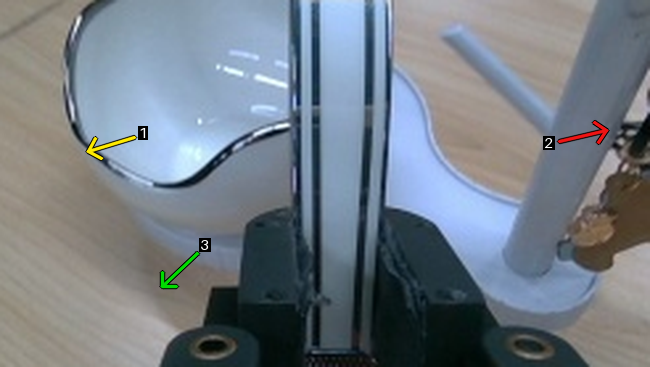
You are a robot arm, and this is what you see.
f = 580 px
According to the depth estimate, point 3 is 25.5cm from the camera.
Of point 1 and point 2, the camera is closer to point 2.
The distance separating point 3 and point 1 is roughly 7.3cm.
